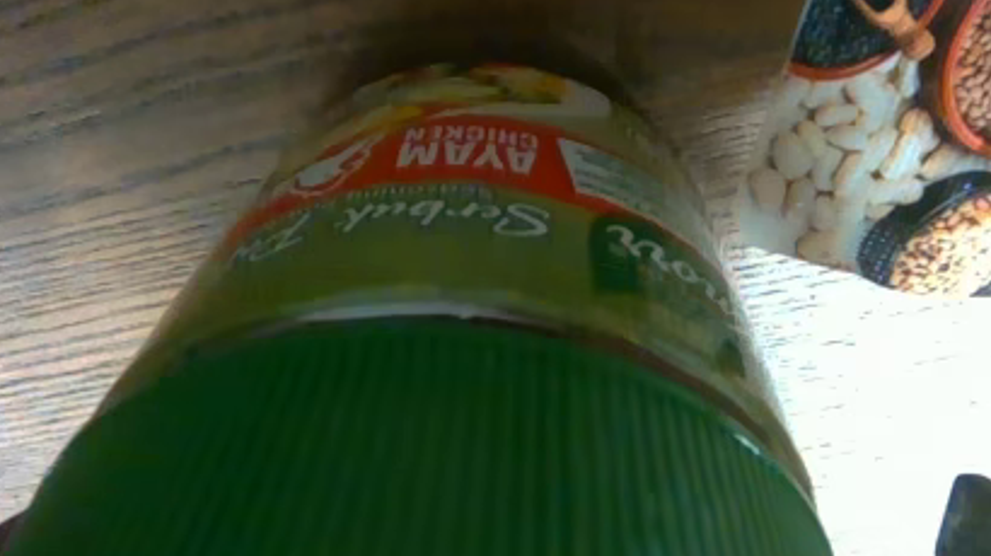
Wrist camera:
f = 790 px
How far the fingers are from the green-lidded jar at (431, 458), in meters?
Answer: 0.056
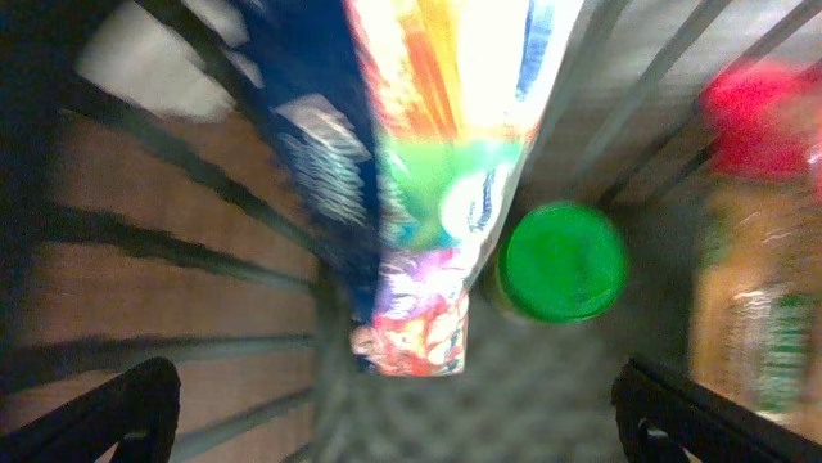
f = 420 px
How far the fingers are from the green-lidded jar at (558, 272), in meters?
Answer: 0.158
